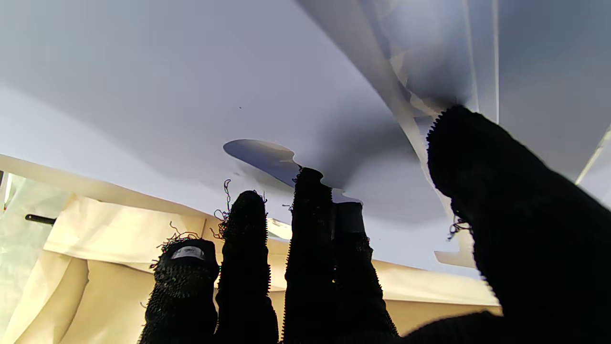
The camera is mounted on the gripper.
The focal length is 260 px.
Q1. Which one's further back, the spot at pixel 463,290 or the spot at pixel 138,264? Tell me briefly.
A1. The spot at pixel 138,264 lies farther out.

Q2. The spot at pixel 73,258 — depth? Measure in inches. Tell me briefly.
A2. That's 24.0 inches.

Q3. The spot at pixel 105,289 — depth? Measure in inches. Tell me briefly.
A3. Its depth is about 22.8 inches.

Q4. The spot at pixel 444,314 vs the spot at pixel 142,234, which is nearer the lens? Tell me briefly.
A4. It looks like the spot at pixel 444,314 is nearer.

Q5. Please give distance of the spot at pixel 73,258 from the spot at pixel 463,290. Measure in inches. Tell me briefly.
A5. Roughly 33.3 inches in a straight line.

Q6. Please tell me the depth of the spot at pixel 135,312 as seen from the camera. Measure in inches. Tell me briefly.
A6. Estimated at 21.5 inches.

